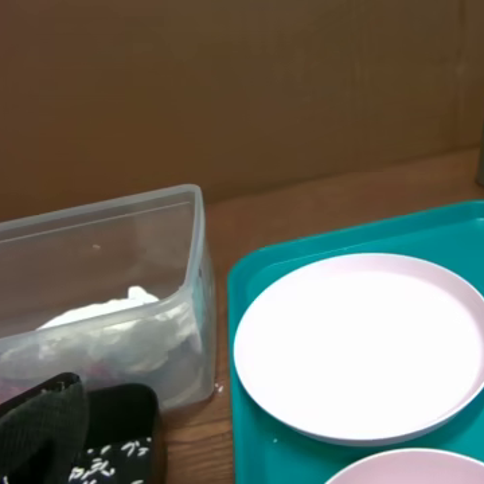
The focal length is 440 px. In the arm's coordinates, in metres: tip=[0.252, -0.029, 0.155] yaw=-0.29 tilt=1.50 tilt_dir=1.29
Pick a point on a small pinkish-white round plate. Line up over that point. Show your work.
Small pinkish-white round plate: pixel (387, 463)
Where the gripper would land: below the picture
Error right in the picture ≈ 0.026 m
Error up in the picture ≈ 0.058 m
Picture right, in the arm's axes = (cos(yaw), sin(yaw)) = (cos(-0.29), sin(-0.29)) = (0.958, -0.286)
Picture up, in the arm's axes = (-sin(yaw), cos(yaw)) = (0.286, 0.958)
Move = error right * picture right + error up * picture up = 0.026 * (0.958, -0.286) + 0.058 * (0.286, 0.958) = (0.041, 0.048) m
Goal = tip + move = (0.252, -0.029) + (0.041, 0.048) = (0.293, 0.019) m
Length of the move = sqrt(0.041^2 + 0.048^2) = 0.063 m
Lined up before the move (within 0.02 m)? 0.063 >= 0.02, so no
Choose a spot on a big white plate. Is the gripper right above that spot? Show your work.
Big white plate: pixel (367, 338)
Where the gripper would land: below the picture
Error right in the picture ≈ 0.030 m
Error up in the picture ≈ 0.185 m
Picture right, in the arm's axes = (cos(yaw), sin(yaw)) = (cos(-0.29), sin(-0.29)) = (0.958, -0.286)
Picture up, in the arm's axes = (-sin(yaw), cos(yaw)) = (0.286, 0.958)
Move = error right * picture right + error up * picture up = 0.030 * (0.958, -0.286) + 0.185 * (0.286, 0.958) = (0.082, 0.169) m
Goal = tip + move = (0.252, -0.029) + (0.082, 0.169) = (0.334, 0.140) m
Length of the move = sqrt(0.082^2 + 0.169^2) = 0.188 m
Lined up (within 0.02 m)? 0.188 >= 0.02, so no
